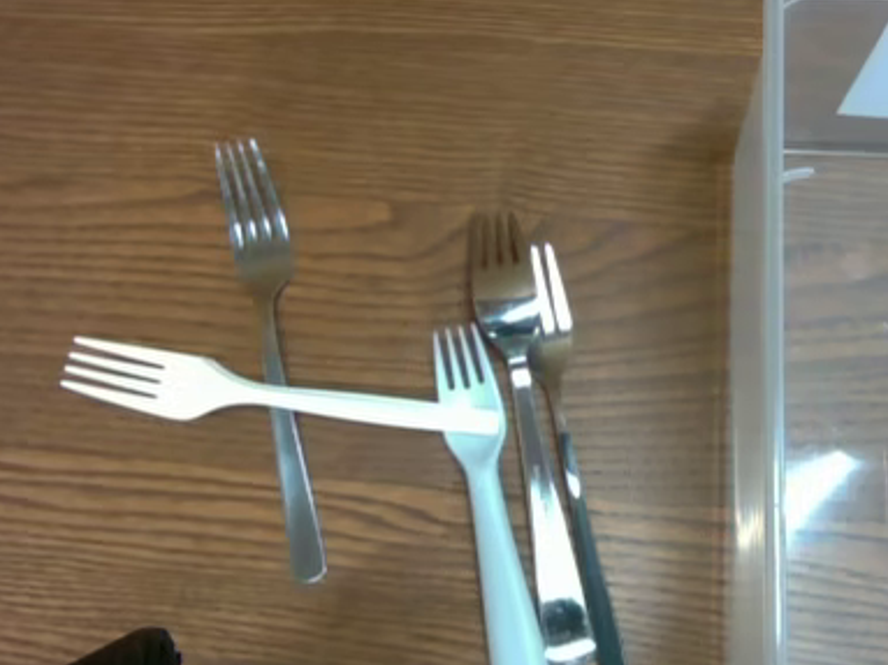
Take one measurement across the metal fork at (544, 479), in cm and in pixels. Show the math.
Actual size ~ 18.6 cm
Edges: (489, 218), (583, 662)
Apparent size = sqrt((583 - 489)**2 + (662 - 218)**2) = 454 px
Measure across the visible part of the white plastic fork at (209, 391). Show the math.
Actual size ~ 15.7 cm
Edges: (66, 367), (434, 430)
Apparent size = sqrt((434 - 66)**2 + (430 - 367)**2) = 373 px
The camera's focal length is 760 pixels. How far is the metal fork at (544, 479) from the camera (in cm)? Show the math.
Distance = focal length * actual size / apparent size = 760 * 18.6 / 454 = 31.1 cm
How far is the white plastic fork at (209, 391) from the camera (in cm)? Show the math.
Distance = focal length * actual size / apparent size = 760 * 15.7 / 373 = 32.0 cm
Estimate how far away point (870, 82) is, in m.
0.291
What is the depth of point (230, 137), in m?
0.337
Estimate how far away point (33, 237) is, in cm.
32.6
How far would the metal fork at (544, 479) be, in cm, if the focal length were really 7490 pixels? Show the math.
Distance = focal length * actual size / apparent size = 7490 * 18.6 / 454 = 306.9 cm
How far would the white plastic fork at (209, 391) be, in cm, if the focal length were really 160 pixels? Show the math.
Distance = focal length * actual size / apparent size = 160 * 15.7 / 373 = 6.7 cm
